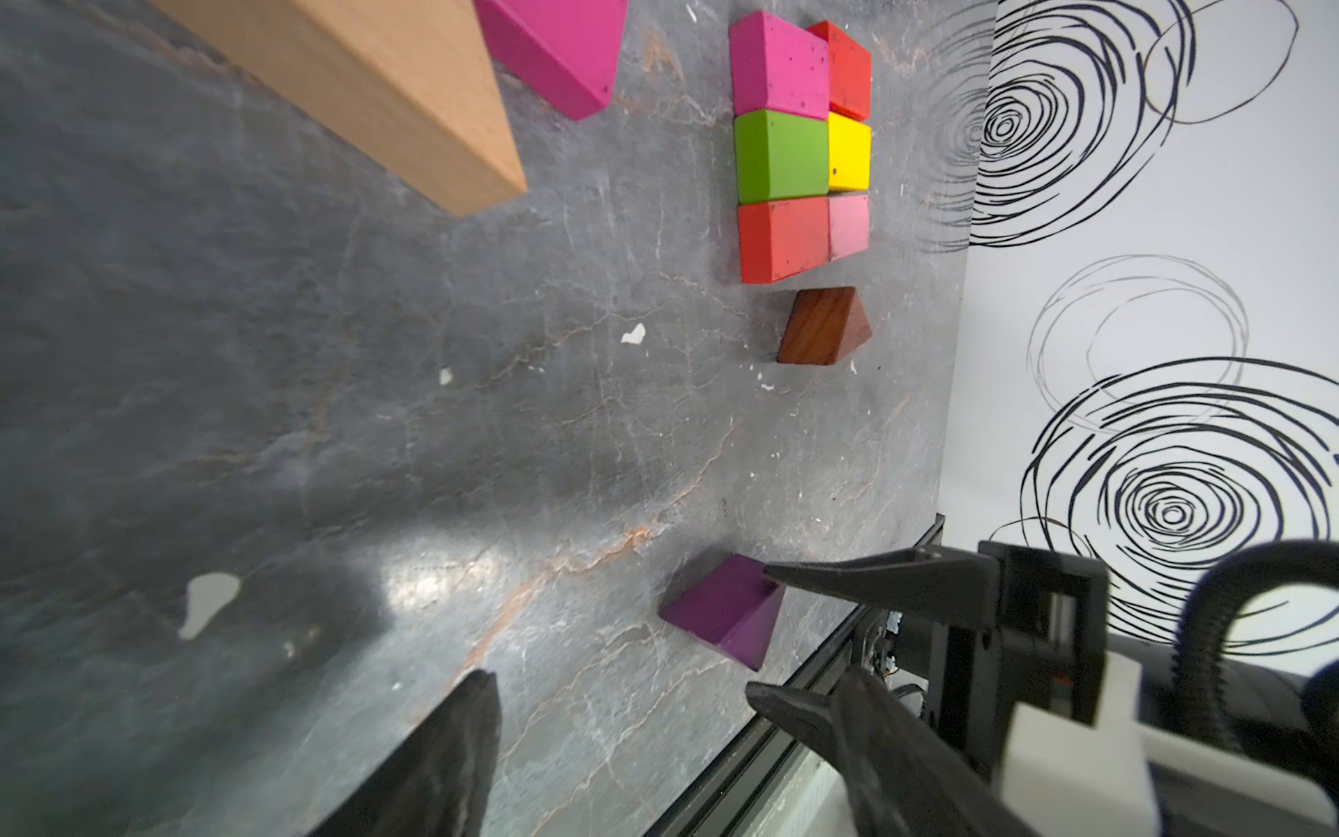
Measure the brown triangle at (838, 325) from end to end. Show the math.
Actual size ≈ 4.3 cm
Edge pixels: (785, 329), (868, 323)
Apparent size = √((868 − 785)² + (329 − 323)²) = 83 px
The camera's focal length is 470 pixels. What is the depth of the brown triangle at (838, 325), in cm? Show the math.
Depth = focal length × actual size / apparent size = 470 × 4.3 / 83 = 24.3 cm
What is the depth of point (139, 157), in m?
0.07
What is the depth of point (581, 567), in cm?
14.8
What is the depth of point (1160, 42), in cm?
54.6
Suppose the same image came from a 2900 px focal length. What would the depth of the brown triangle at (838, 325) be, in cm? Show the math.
Depth = focal length × actual size / apparent size = 2900 × 4.3 / 83 = 150.2 cm
